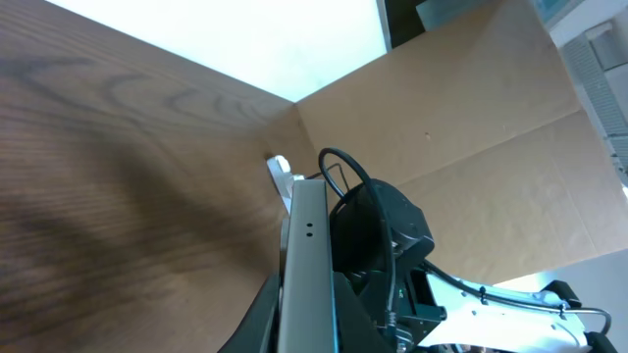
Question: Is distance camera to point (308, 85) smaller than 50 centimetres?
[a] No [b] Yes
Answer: a

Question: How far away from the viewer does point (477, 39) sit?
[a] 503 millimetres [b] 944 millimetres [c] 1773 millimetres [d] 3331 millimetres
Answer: b

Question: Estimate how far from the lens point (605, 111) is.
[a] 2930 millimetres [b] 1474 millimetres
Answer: a

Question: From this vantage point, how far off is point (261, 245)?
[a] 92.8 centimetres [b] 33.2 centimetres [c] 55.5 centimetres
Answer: c

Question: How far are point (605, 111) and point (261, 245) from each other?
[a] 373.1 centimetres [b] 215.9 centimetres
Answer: a

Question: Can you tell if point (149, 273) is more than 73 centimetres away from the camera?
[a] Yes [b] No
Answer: b

